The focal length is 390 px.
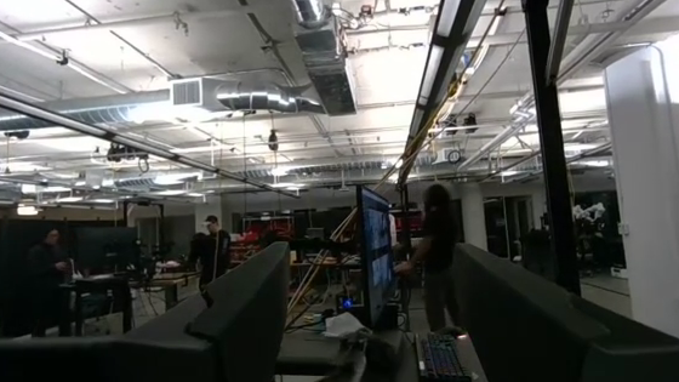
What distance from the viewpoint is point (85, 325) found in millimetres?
3884

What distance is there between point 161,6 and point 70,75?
1398 millimetres

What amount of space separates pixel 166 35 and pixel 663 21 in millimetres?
4127

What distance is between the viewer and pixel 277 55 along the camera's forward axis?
3.563 meters

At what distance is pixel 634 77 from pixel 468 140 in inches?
86.47

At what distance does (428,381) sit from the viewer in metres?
1.106

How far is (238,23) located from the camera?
121.95 inches

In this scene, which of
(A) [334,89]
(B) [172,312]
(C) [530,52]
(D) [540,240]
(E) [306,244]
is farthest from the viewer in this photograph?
(D) [540,240]

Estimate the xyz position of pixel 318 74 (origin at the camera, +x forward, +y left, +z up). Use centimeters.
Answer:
(316.1, 17.1, 93.7)

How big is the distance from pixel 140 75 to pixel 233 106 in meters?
0.973

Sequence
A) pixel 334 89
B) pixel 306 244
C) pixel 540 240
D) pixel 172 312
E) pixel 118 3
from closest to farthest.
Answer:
1. pixel 172 312
2. pixel 306 244
3. pixel 118 3
4. pixel 334 89
5. pixel 540 240

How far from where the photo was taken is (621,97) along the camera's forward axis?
146.34 inches

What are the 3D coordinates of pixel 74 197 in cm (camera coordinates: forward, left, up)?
(508.6, 347.1, -7.9)

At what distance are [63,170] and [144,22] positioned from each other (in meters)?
3.234

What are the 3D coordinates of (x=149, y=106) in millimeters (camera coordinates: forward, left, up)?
(3550, 1728, 774)

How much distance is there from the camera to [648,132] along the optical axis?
11.544 feet

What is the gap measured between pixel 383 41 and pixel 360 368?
307.3 centimetres

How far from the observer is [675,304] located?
334.2 centimetres

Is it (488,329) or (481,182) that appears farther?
(481,182)

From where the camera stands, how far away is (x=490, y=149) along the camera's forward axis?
554.8cm

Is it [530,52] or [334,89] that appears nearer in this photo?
[530,52]

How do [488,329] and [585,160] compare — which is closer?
[488,329]

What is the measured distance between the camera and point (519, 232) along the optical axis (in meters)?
5.313
